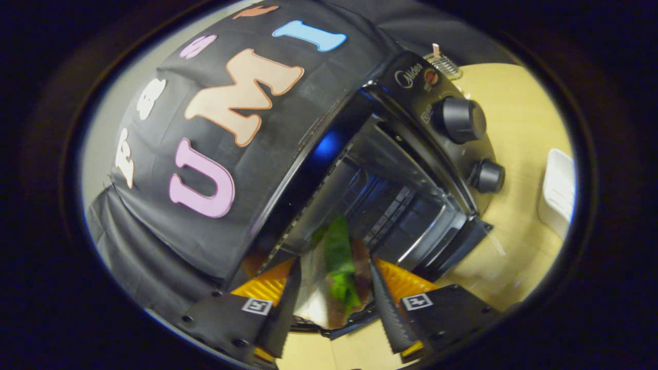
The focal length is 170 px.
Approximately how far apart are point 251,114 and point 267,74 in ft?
0.58

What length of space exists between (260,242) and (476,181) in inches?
6.73

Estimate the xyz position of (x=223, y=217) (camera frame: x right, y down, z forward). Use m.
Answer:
(-0.443, 0.120, 0.570)

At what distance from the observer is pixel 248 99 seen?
16.49 inches

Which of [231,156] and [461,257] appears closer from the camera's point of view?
[461,257]

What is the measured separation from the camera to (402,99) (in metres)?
0.07

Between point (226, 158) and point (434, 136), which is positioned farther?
point (226, 158)

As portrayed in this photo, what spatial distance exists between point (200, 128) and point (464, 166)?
0.68 meters

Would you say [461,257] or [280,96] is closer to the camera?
[461,257]

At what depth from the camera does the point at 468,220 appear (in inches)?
5.64

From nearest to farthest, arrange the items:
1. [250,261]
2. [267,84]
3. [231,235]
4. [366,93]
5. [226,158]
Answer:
[366,93]
[250,261]
[267,84]
[226,158]
[231,235]

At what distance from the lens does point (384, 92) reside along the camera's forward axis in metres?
0.06

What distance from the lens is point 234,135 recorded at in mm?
462

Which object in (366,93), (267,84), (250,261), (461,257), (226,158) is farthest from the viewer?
(226,158)

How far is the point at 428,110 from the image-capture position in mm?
70

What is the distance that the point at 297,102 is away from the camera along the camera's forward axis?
47.0 cm

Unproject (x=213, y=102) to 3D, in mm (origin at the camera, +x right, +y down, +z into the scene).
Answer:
(-403, -346, 378)

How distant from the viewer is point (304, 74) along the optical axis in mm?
429

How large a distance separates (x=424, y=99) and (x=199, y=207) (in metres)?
0.77

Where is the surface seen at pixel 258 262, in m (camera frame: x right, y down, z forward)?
(-0.046, 0.050, 0.088)

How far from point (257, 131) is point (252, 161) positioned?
118 mm

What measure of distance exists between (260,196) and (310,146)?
0.57 m

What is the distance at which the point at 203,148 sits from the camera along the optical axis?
0.44 m
